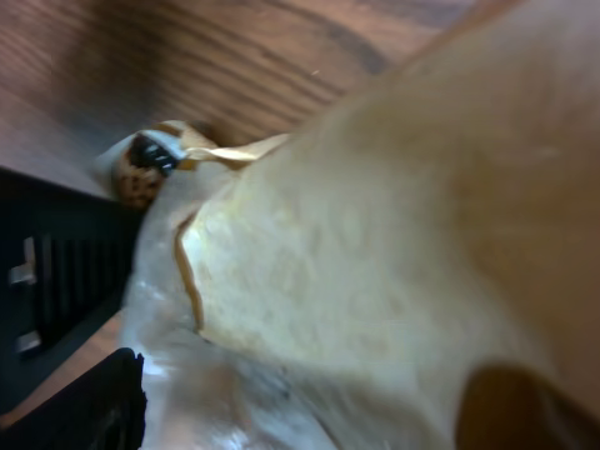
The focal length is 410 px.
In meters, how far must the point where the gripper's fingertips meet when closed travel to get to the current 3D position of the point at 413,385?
0.042

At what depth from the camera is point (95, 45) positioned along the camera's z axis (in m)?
0.167

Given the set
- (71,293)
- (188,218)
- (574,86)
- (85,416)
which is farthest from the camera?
(188,218)

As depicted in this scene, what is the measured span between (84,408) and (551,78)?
117 mm

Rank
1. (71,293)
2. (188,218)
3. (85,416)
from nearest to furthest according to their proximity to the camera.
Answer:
(85,416), (71,293), (188,218)

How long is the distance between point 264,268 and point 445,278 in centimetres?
5.6

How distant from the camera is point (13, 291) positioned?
0.326 ft

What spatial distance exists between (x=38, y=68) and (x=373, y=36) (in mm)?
170

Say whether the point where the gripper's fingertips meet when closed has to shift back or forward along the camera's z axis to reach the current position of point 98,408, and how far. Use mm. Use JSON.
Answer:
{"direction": "back", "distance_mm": 21}

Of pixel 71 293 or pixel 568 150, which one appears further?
pixel 71 293

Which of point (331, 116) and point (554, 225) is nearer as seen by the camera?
point (554, 225)

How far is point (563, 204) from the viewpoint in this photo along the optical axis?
0.313ft

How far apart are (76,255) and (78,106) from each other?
0.313ft

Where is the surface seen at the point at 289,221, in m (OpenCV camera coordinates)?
(-0.003, -0.001, 0.127)

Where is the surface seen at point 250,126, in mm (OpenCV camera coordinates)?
(-17, -33, 136)

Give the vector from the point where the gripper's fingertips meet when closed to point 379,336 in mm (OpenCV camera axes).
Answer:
(26, -2, 23)

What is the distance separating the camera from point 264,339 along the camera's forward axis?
138 mm

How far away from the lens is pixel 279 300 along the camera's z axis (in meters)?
0.133

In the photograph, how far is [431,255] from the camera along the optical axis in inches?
4.31

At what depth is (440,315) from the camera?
11.1 centimetres

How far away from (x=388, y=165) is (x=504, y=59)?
3.7 cm

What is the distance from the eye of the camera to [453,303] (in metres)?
0.109

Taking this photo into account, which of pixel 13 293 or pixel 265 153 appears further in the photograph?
pixel 265 153

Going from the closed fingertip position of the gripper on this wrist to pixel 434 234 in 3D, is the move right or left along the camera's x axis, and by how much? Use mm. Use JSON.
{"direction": "right", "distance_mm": 39}

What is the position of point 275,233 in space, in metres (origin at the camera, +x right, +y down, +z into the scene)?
(-0.008, 0.003, 0.130)

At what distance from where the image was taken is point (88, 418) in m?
0.070

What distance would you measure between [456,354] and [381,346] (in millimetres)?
20
